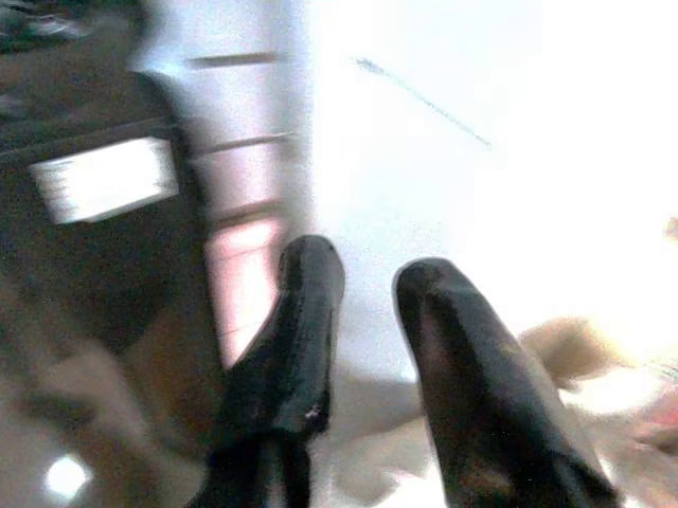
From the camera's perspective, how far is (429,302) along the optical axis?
2.85 inches

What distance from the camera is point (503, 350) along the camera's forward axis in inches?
2.74

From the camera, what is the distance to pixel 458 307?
7.4 centimetres

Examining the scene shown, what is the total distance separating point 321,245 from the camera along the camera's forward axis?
124mm

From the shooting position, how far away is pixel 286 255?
0.115m
